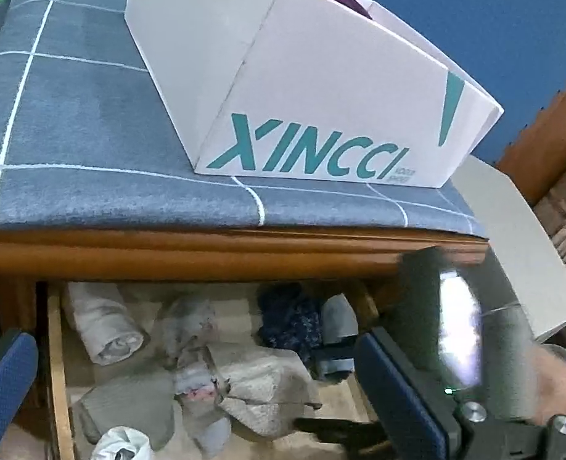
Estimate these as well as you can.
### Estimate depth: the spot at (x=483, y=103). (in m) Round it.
~0.28m

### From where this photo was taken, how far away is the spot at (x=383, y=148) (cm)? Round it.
~27cm

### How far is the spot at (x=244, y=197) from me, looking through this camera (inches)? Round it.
~8in

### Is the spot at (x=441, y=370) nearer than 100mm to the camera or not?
no

